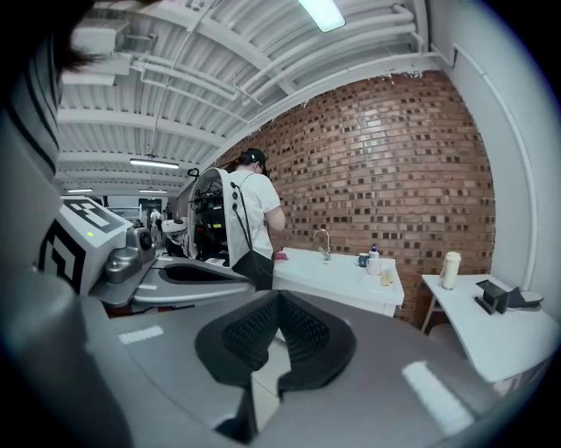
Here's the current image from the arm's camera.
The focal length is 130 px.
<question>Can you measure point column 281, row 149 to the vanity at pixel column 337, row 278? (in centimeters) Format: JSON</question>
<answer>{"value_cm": 142.9}</answer>
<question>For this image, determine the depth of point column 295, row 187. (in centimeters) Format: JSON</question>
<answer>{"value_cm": 131.6}</answer>
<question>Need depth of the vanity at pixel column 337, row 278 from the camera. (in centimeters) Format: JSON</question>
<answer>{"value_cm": 69.0}</answer>
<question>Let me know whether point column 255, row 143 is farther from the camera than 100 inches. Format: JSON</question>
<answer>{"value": false}</answer>
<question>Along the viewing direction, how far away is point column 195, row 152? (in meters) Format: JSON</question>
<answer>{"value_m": 2.949}</answer>
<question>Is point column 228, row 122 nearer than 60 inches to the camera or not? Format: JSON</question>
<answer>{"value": false}</answer>
